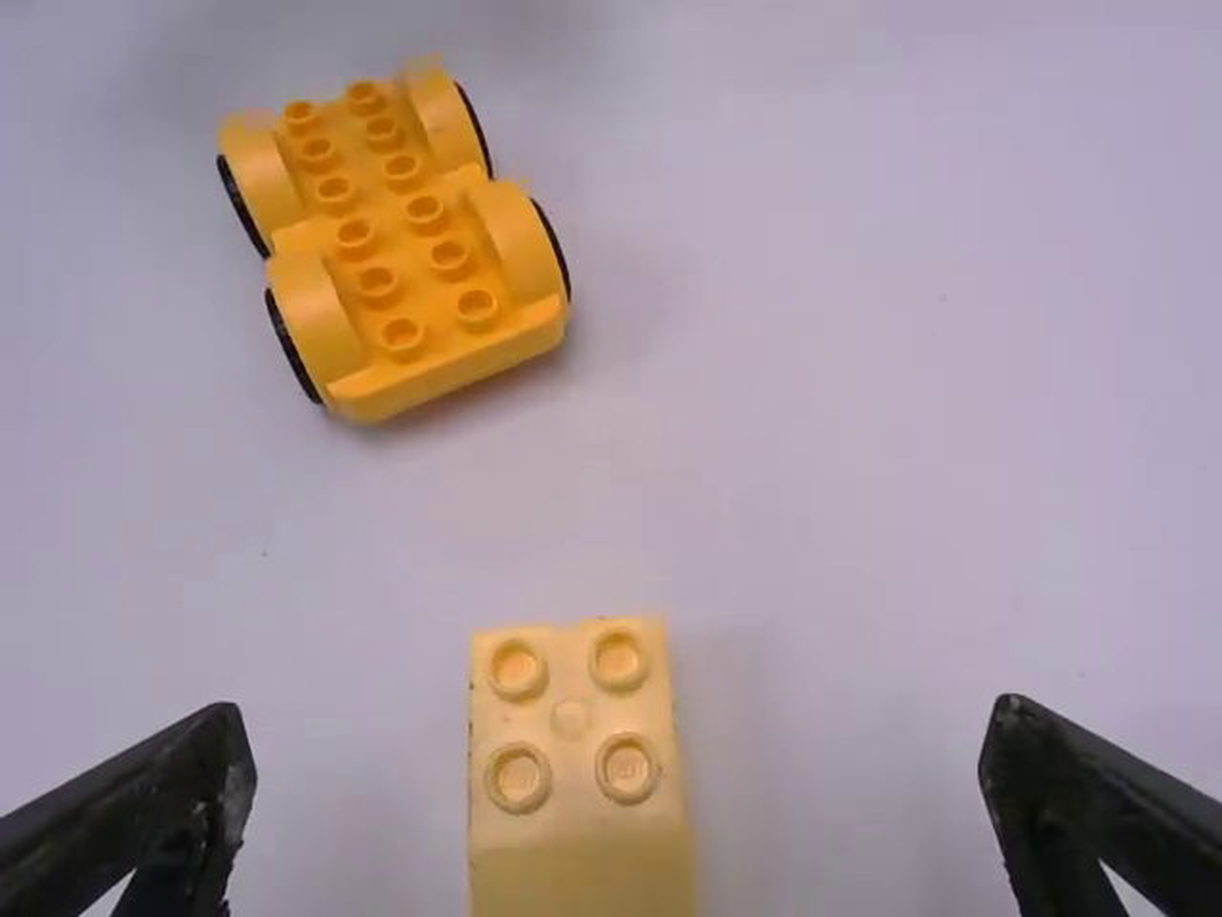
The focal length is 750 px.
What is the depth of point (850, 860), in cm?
12.3
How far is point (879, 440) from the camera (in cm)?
16.3
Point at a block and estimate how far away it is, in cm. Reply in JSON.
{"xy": [579, 830], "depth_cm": 10.6}
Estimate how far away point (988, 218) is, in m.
0.197
